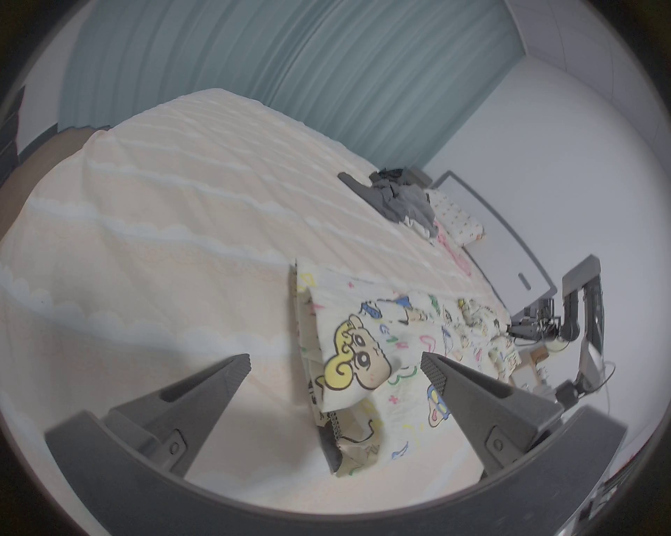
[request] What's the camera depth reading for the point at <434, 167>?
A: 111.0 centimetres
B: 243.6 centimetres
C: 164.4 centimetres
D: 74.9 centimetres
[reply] C
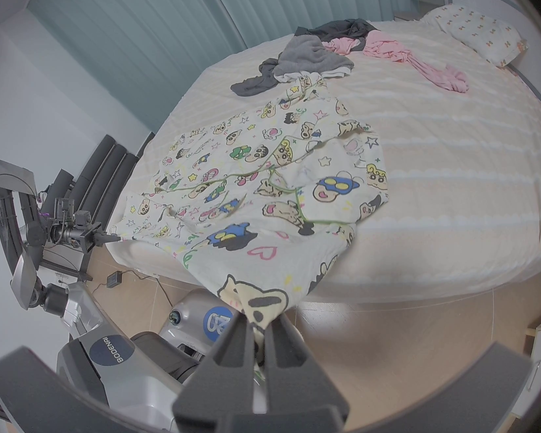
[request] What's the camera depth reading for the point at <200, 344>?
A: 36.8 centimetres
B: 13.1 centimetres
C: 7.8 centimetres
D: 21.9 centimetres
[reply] A
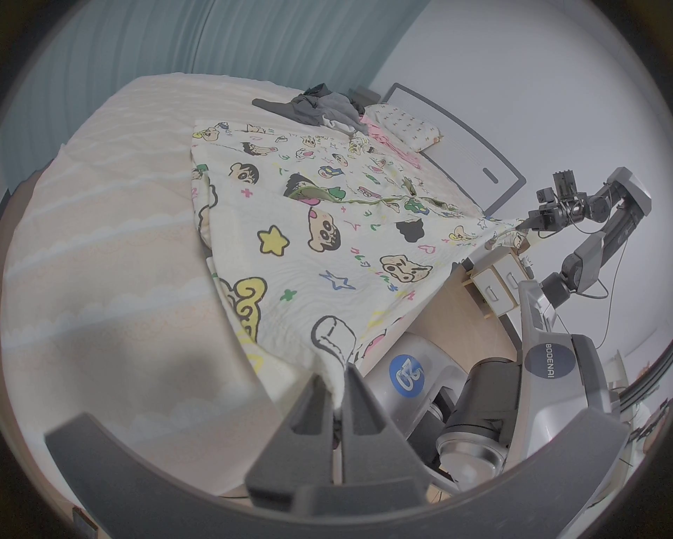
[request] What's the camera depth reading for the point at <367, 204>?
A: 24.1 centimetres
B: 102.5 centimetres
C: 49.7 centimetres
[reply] A
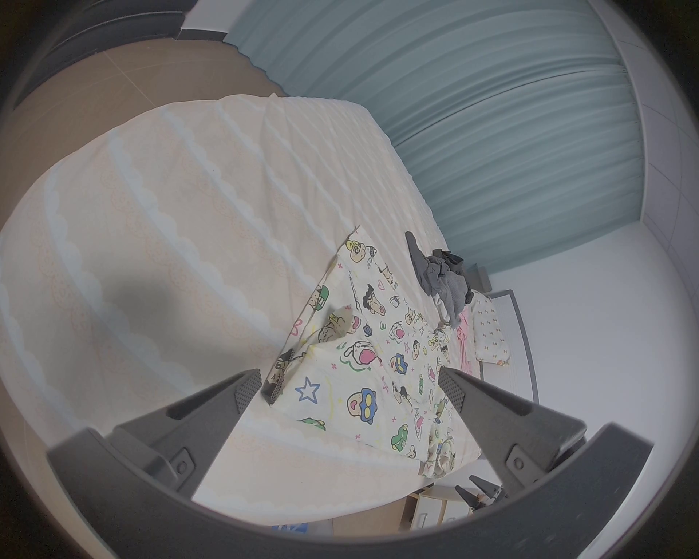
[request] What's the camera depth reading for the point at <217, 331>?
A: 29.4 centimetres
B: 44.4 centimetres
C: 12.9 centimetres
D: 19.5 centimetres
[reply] C
